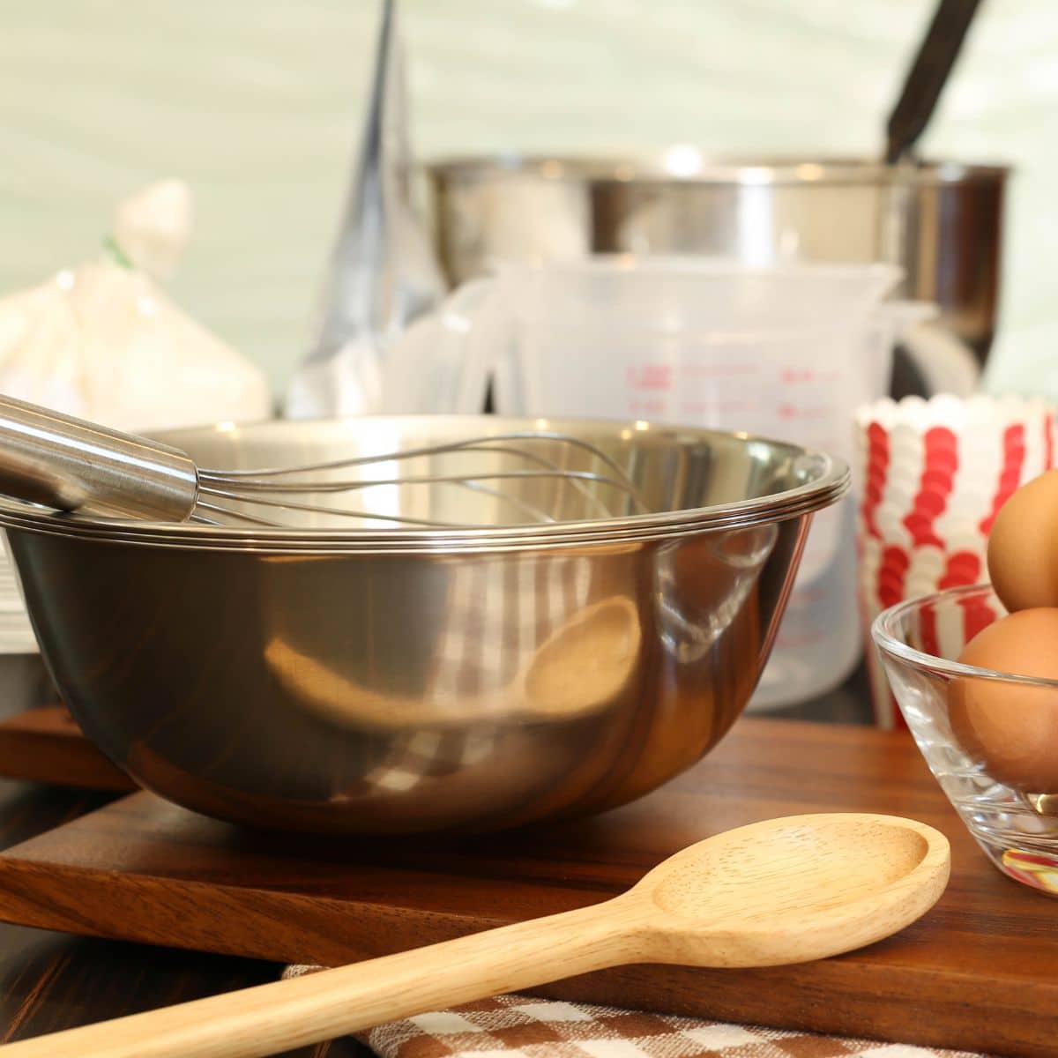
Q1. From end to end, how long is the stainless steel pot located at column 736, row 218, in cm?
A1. 21.3 centimeters

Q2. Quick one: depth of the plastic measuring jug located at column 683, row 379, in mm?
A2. 682 millimeters

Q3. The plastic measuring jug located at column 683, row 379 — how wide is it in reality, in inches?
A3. 5.4 inches

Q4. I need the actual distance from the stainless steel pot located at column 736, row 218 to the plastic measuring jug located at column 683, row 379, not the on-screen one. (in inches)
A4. 4.3 inches

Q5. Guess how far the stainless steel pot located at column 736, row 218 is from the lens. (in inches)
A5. 30.1 inches

